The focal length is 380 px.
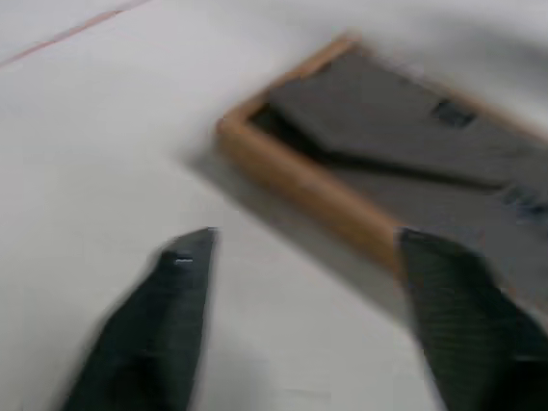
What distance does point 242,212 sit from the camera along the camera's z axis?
7.12 inches

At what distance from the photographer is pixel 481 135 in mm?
213

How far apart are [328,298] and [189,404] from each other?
0.300 ft

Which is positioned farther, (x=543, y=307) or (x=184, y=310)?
(x=543, y=307)

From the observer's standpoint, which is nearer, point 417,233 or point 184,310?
point 184,310

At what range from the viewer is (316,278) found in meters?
0.163

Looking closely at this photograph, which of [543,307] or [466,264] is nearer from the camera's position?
[466,264]

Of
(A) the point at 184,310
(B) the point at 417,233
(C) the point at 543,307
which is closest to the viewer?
(A) the point at 184,310

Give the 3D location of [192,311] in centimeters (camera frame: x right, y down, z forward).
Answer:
(-1.7, 2.1, 7.6)

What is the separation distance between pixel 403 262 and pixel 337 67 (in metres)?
0.156

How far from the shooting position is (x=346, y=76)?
220 mm

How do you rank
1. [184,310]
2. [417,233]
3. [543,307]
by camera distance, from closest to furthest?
[184,310] → [417,233] → [543,307]

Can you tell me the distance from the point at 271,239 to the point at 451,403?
10.9 centimetres

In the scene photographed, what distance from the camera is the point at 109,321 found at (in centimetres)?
6.5

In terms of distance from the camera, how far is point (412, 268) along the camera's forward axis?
95 mm

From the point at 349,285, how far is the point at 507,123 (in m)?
0.149

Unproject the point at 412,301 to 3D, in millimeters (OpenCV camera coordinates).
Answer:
(35, 24, 94)

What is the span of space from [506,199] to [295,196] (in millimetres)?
105

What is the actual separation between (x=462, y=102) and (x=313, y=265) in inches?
5.69

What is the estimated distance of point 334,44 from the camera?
0.241 metres

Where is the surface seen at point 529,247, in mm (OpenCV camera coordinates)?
(115, 19, 170)

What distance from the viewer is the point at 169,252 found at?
0.080 meters

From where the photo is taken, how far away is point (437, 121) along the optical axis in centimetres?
21.1
